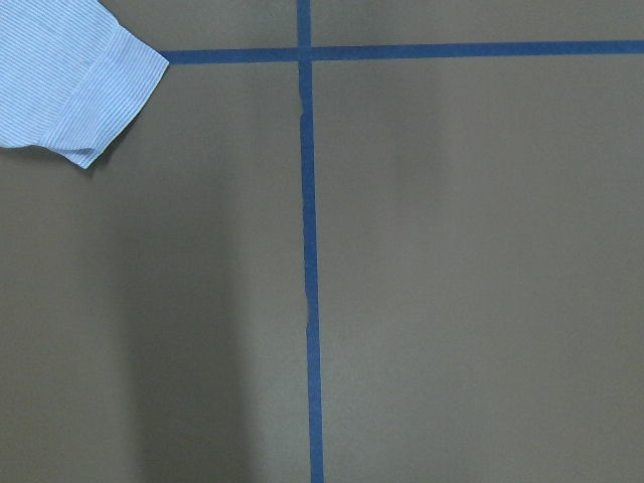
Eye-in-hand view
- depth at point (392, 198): 14 inches
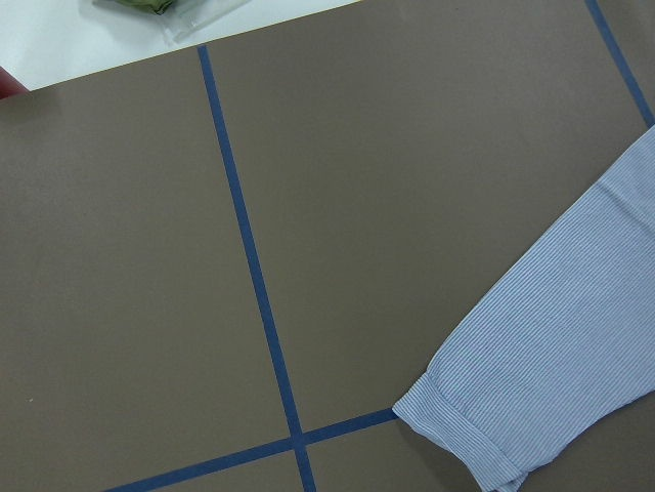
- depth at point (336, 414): 16 inches
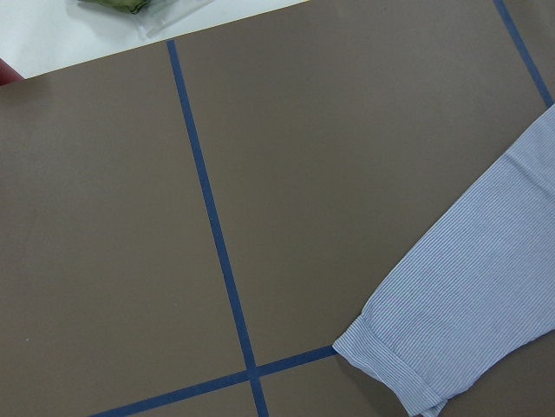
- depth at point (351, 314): 16 inches
